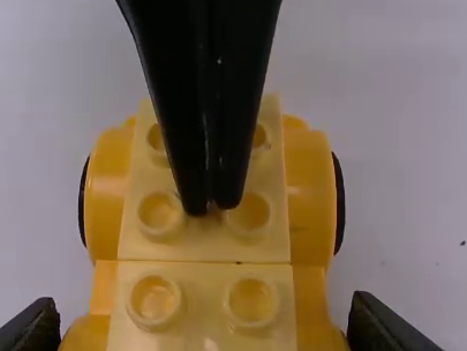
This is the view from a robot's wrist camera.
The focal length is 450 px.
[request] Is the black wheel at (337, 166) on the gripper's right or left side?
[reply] right
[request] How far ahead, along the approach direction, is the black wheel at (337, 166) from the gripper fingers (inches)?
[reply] approx. 0.9 in
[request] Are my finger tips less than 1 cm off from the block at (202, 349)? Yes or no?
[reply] no
